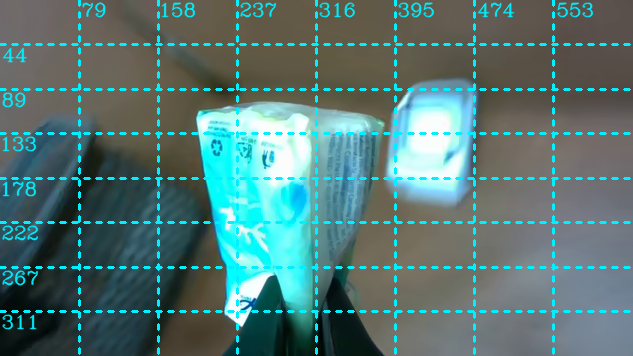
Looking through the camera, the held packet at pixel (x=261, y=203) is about eight centimetres away.
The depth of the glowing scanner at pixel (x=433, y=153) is thirty-nine centimetres.
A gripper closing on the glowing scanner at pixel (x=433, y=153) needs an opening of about ten centimetres.
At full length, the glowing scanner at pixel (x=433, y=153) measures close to sixteen centimetres.
